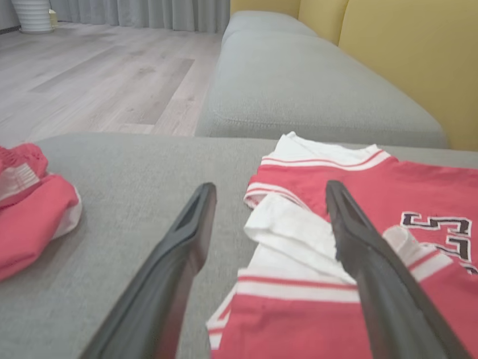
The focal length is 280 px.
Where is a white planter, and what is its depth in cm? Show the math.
Position in the image: (32, 11)
Endpoints: (16, 12), (49, 8)
Size in the image = sqrt((49 - 16)^2 + (12 - 8)^2) = 33 px
Physical size ≈ 28.2 cm
Depth = focal length * physical size / size in the image = 280 * 28.2 / 33 = 239.3 cm
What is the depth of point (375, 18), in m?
1.09
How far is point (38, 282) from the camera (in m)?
0.19
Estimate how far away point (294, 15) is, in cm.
251.4
